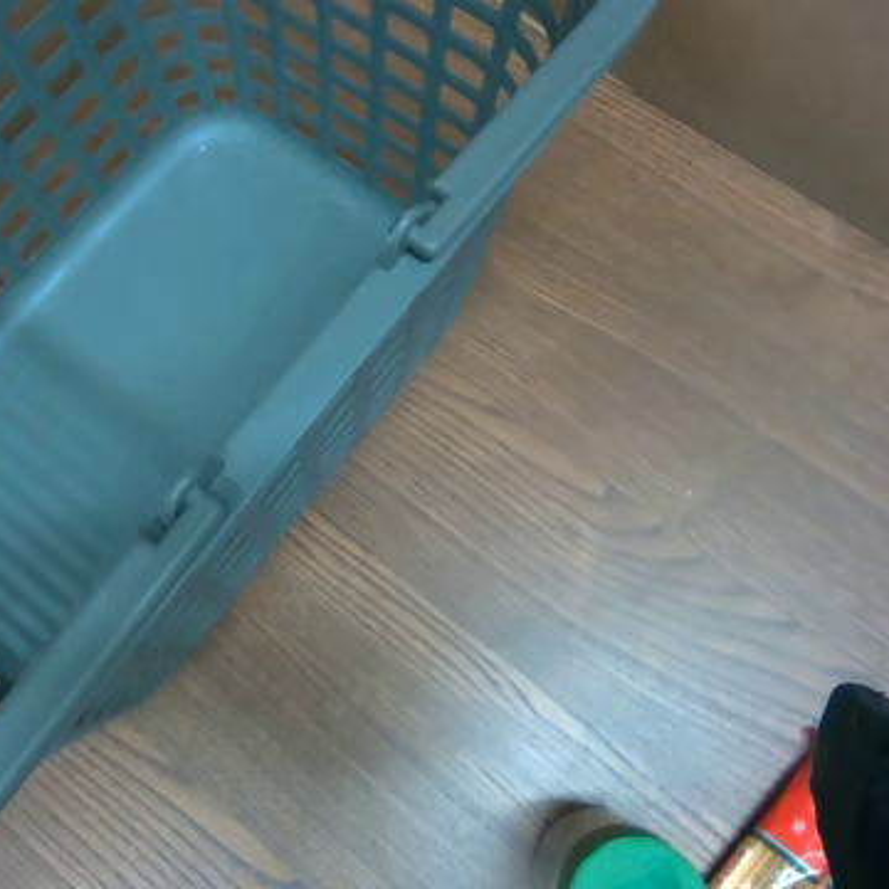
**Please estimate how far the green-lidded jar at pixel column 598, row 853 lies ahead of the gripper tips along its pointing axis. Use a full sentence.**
The forward offset of the green-lidded jar at pixel column 598, row 853 from the gripper's fingertips along the tool axis is 169 mm.

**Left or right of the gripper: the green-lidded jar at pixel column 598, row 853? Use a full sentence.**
Aligning the TCP with the green-lidded jar at pixel column 598, row 853 requires a shift to the right.

